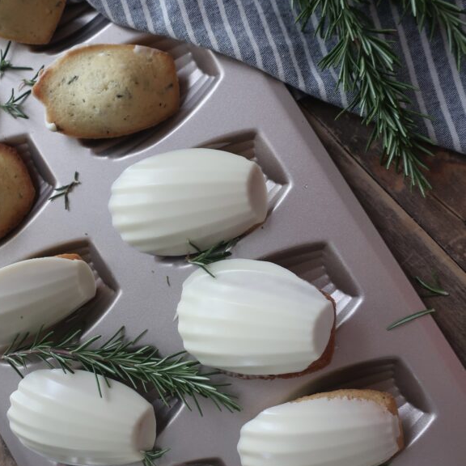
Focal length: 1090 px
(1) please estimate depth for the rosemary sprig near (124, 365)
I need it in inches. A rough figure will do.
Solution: Maybe 20 in.
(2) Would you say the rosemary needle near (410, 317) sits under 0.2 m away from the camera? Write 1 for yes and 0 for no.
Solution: 0
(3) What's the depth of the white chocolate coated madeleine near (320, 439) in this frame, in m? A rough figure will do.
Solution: Approximately 0.48 m.
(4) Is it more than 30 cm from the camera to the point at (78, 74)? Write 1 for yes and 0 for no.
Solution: 1
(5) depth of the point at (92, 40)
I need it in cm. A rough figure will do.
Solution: Maybe 51 cm.
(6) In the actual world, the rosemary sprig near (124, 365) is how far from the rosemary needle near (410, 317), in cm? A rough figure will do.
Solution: Close to 13 cm.
